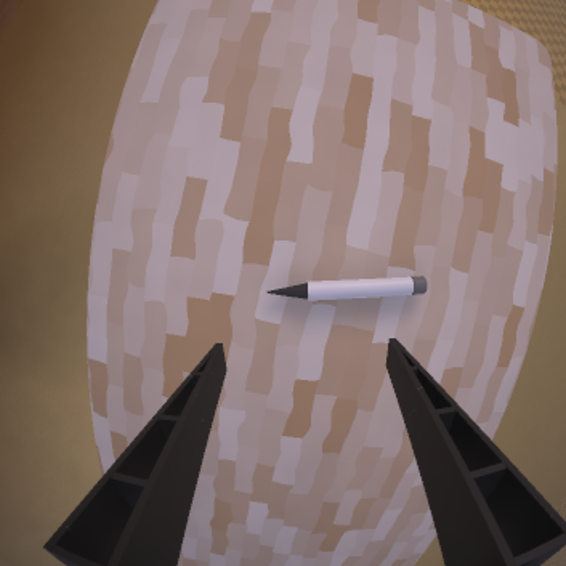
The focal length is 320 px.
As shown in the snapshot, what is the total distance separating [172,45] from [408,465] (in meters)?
0.379

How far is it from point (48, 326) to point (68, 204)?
10.1cm

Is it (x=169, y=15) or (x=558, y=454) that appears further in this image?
(x=558, y=454)

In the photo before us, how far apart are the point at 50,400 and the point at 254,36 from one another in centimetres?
34.3

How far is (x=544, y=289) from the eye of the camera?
199 millimetres

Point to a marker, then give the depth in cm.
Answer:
(355, 289), 18.8 cm

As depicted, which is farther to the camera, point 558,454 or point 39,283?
point 558,454

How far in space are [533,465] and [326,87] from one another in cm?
42.0

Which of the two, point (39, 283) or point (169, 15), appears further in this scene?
point (39, 283)

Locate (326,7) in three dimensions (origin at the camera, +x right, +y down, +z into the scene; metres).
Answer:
(0.030, -0.199, 0.166)

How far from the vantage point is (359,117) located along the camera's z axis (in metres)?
0.182

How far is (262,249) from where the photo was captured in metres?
0.197

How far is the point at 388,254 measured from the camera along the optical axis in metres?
0.196

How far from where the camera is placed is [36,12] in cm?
16.1

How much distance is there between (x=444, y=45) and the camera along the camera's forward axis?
6.64 inches

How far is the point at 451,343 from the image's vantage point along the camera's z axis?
0.206 metres

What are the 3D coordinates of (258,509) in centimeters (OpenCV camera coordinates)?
(-2.3, 20.3, 23.5)

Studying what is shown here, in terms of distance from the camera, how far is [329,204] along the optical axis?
0.629 ft
